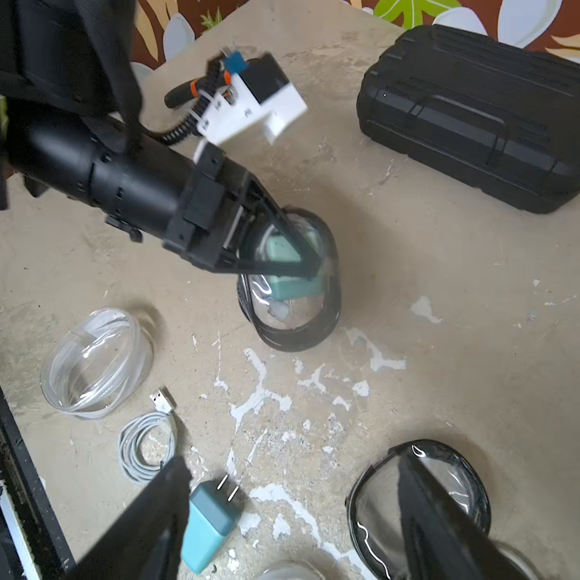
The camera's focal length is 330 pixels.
Tell me the up/down offset of the loose teal plug at [208, 524] relative to the end effector's line of sight in the wrist image.
Options: 18.2 centimetres down | 18.2 centimetres up

18.2 centimetres down

Which way to the loose teal plug at [208, 524] from the tool tip, left or right?
Options: left | right

left

If the end effector travels 40 centimetres straight along where it's pointed, does it stop short of the black-rimmed oval case at [293, 297]?
Options: No | Yes

No

How deep is the loose teal plug at [208, 524] relative to the fingertips, in the gripper's pointing direction?
Options: 16.9 centimetres | 2.5 centimetres | 8.9 centimetres | 4.7 centimetres

8.9 centimetres

